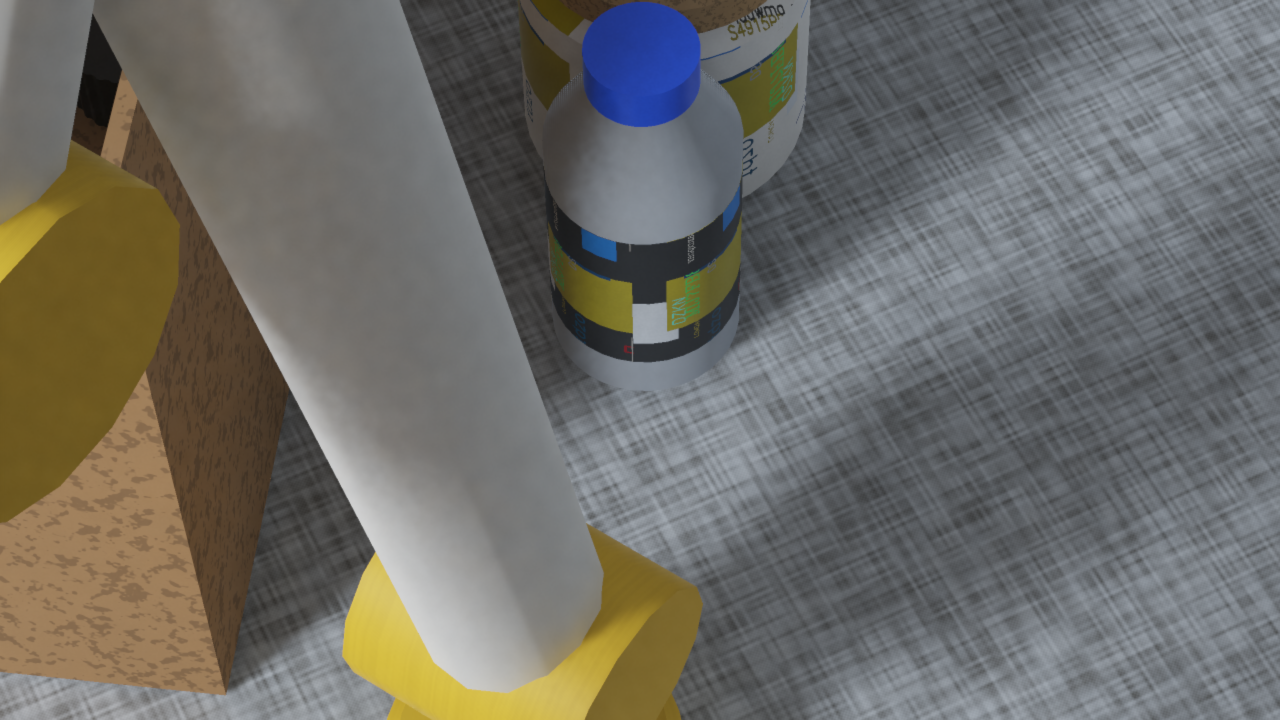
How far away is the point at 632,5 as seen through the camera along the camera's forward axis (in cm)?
87.4

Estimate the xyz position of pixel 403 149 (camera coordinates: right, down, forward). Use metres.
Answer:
(-0.038, -0.034, 0.558)

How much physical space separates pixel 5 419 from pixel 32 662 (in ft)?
1.33

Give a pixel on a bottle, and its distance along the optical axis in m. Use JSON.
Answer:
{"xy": [643, 204], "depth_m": 0.882}

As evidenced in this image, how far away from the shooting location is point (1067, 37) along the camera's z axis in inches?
40.15

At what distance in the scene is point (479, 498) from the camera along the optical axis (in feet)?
2.22

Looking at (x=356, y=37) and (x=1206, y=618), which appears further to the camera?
(x=1206, y=618)

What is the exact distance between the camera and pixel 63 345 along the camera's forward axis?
51.3 centimetres

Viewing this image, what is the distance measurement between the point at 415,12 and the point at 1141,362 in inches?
9.54

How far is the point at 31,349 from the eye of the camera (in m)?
0.51

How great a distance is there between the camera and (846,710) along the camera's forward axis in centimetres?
90.2

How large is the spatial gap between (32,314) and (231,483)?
1.266ft

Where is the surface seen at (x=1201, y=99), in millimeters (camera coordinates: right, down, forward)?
(165, -76, 1007)

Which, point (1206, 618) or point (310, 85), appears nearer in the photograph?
point (310, 85)

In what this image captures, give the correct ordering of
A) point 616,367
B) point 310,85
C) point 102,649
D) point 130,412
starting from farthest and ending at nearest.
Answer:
point 616,367 > point 102,649 > point 130,412 > point 310,85

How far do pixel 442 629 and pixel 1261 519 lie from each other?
282mm

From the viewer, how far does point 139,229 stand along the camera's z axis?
0.52 m

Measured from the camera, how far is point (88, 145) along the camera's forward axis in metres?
1.00
